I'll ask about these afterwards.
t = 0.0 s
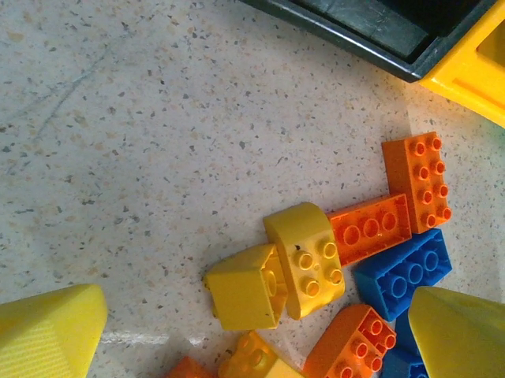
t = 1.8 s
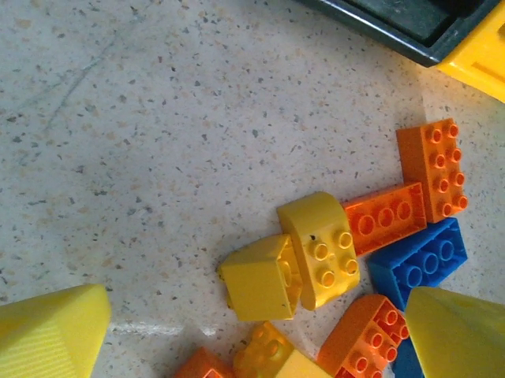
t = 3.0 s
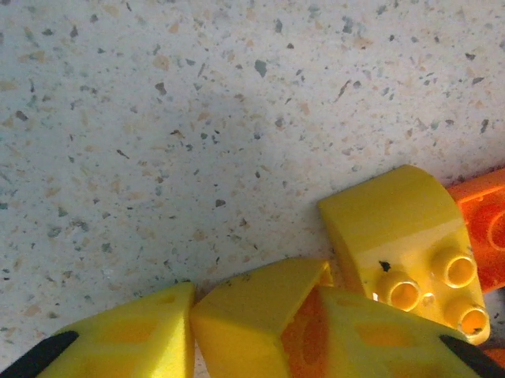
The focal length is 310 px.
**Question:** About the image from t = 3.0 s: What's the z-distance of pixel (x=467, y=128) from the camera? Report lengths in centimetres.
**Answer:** 9.5 cm

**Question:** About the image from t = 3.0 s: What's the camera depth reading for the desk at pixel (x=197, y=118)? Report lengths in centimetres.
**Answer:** 8.5 cm

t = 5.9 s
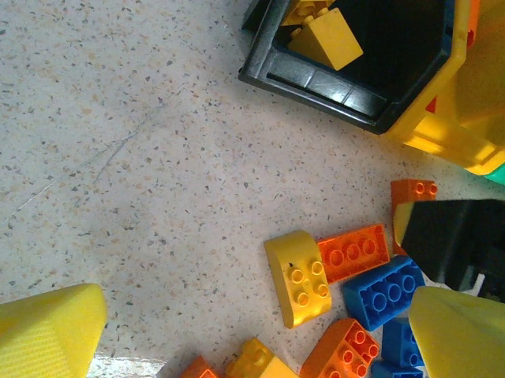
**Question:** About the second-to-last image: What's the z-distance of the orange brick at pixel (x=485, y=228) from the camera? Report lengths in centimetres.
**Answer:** 9.0 cm

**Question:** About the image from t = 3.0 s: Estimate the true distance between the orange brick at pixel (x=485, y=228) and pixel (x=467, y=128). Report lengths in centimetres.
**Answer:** 3.1 cm

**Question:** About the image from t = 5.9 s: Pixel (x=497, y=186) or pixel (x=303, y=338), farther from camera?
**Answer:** Pixel (x=497, y=186)

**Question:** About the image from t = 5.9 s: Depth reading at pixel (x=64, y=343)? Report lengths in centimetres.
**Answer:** 7.6 cm

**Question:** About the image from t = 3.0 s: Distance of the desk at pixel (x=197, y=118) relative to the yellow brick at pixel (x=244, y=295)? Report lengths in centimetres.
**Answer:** 5.0 cm

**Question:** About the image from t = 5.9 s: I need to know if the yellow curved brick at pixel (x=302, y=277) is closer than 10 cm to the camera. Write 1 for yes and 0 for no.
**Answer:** 0

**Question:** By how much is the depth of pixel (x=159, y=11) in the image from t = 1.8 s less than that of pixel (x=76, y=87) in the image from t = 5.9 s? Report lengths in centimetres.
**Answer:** 3.8 cm

